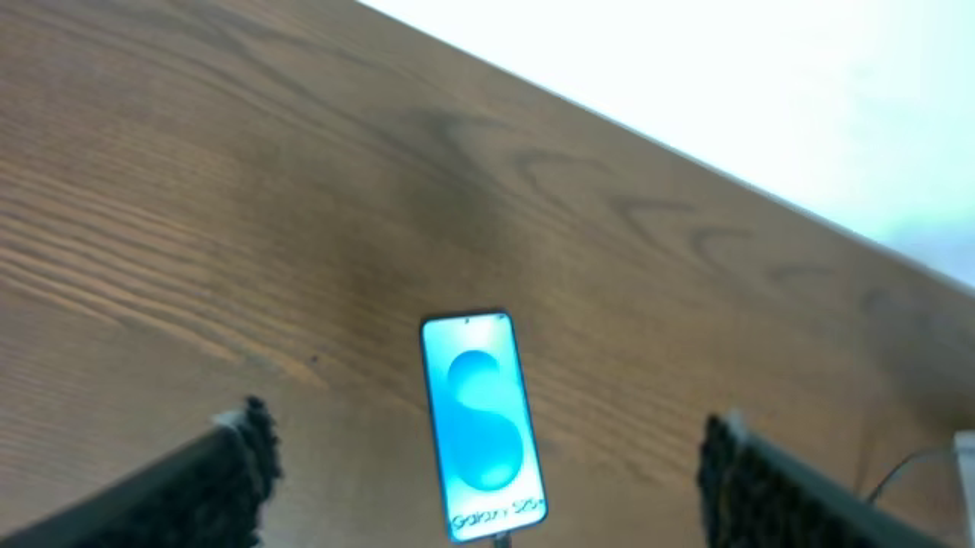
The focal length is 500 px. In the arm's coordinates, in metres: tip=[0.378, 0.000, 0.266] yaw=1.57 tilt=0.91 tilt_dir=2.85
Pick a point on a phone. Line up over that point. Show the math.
Phone: pixel (489, 465)
Where the gripper would land: (348, 474)
Gap right in the picture: about 0.098 m
Gap up in the picture: about 0.008 m
Picture right, in the arm's axes = (cos(yaw), sin(yaw)) = (cos(1.57), sin(1.57)) = (0.001, 1.000)
Picture up, in the arm's axes = (-sin(yaw), cos(yaw)) = (-1.000, 0.001)
Move = gap right * picture right + gap up * picture up = 0.098 * (0.001, 1.000) + 0.008 * (-1.000, 0.001) = (-0.008, 0.098) m
Target = tip + move = (0.378, 0.000) + (-0.008, 0.098) = (0.370, 0.098) m
Distance to move = sqrt((-0.008)^2 + 0.098^2) = 0.098 m
Lined up before the move (within 0.02 m)? 0.098 >= 0.02, so no
